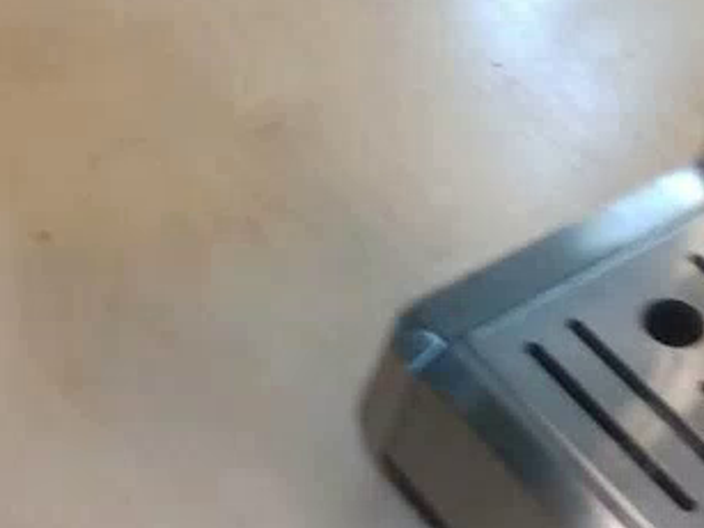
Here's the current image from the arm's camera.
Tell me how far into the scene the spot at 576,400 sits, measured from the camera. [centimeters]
38.0
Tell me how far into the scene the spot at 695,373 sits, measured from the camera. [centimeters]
38.9
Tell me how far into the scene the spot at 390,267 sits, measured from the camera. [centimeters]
48.9
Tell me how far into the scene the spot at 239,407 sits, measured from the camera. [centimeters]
44.4
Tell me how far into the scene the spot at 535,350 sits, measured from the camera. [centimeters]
39.2
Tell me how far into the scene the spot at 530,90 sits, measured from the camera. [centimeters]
55.8
